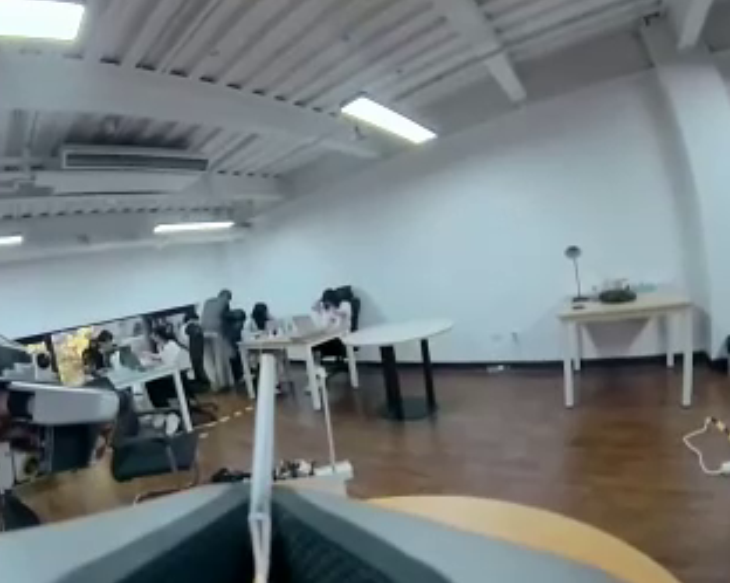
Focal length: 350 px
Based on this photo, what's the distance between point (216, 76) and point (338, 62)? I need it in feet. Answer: 3.2 ft
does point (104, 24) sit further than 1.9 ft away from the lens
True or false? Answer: true
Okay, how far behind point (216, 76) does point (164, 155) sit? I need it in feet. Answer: 1.8 ft
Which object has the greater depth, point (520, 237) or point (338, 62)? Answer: point (520, 237)
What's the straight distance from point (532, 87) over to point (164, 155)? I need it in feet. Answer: 11.9 ft
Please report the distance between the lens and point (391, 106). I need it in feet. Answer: 8.0 ft
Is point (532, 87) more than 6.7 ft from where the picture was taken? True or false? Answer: true
